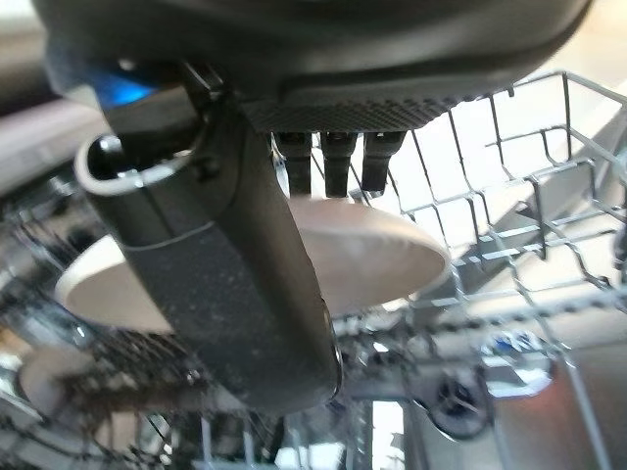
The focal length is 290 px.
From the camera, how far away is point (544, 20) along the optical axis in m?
0.050

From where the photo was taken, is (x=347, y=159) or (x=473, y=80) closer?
(x=473, y=80)

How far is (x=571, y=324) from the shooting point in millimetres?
193

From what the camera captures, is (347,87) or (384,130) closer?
(347,87)

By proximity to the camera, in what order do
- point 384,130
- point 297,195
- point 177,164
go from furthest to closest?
point 297,195 > point 384,130 > point 177,164

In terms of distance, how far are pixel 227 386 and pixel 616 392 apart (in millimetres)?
243

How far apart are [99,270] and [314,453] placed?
207 mm

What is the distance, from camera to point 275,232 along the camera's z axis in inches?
2.65

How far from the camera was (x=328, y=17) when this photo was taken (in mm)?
46

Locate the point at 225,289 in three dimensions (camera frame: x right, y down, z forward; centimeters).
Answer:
(-1.9, 0.9, 6.4)

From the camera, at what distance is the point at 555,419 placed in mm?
195

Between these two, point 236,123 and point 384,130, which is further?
point 384,130

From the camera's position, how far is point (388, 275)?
0.617 ft

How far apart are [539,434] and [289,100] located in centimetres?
26.0

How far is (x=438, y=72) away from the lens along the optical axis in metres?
0.058

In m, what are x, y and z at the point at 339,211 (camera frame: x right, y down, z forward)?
(0.013, -0.016, 0.141)

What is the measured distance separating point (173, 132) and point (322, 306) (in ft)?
0.210

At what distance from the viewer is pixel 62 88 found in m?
0.054

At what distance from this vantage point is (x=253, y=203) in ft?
0.202

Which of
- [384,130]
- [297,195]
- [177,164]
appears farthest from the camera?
[297,195]

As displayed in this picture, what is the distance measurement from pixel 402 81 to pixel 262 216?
0.040 m

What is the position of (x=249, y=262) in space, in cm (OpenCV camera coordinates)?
(-1.3, 0.4, 6.0)
